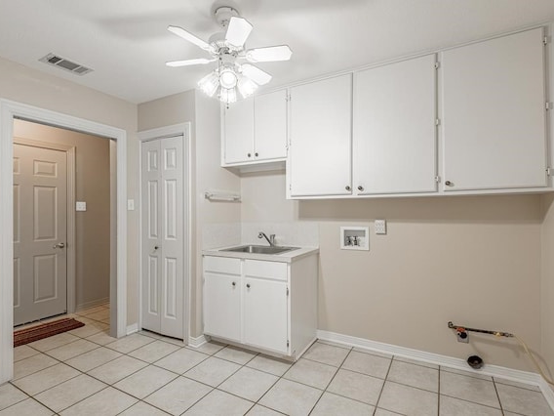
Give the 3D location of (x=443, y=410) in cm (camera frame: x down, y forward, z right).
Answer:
(130, 197, 107)

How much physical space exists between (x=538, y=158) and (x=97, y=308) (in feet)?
16.2

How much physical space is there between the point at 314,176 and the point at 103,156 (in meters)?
3.19

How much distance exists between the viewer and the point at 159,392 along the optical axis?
2.16 m

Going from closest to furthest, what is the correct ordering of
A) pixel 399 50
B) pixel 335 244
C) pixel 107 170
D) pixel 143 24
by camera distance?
pixel 143 24 < pixel 399 50 < pixel 335 244 < pixel 107 170

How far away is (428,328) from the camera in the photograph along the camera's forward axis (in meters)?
2.59

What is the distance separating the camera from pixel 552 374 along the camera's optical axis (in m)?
2.05

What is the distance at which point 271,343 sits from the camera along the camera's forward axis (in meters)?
2.58

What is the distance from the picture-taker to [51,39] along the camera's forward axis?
211cm

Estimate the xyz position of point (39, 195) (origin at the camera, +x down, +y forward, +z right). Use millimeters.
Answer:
(-149, 3661, -2888)

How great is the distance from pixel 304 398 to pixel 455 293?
4.80ft

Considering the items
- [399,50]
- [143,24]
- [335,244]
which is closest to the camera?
[143,24]

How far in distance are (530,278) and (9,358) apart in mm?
3980

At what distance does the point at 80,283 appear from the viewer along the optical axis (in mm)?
4002

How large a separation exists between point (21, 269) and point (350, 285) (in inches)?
146

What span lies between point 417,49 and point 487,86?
56 centimetres

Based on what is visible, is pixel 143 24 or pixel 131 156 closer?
pixel 143 24

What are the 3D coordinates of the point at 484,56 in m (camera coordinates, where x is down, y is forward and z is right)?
(-1.07, 2.15, 1.46)

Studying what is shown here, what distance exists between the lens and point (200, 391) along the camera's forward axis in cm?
218

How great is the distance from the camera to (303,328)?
2.75m

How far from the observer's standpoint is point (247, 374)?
7.89 ft

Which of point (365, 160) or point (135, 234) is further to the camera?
point (135, 234)

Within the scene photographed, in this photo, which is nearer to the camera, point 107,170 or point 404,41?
point 404,41
